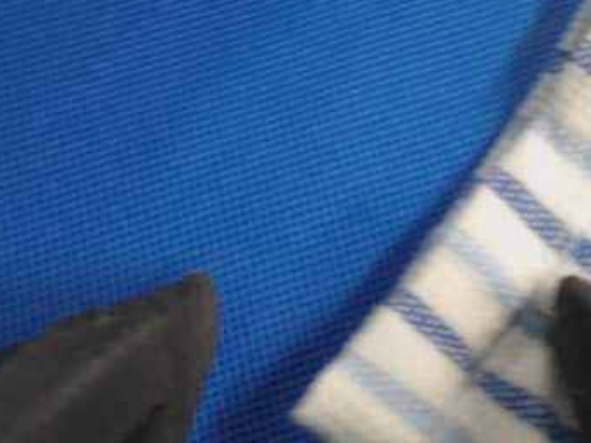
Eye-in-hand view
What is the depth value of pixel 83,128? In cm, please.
Approximately 18.7 cm.
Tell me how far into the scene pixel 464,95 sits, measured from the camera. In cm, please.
Roughly 18.5 cm.
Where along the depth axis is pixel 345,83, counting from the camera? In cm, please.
About 18.7 cm from the camera.
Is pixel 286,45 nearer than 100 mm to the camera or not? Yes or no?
no
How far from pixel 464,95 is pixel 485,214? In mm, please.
25 mm
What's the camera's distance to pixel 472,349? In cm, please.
It's about 16.4 cm away.
